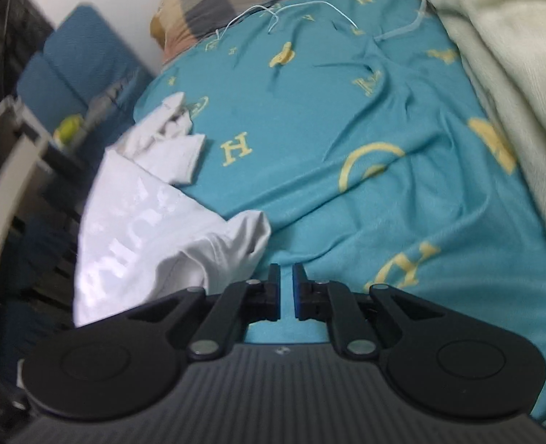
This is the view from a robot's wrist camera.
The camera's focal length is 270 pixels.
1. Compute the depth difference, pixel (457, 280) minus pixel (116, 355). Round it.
10 cm
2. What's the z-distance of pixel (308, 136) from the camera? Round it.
30 cm
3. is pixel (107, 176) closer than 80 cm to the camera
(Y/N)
Y
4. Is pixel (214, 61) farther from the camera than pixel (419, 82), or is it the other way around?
pixel (214, 61)
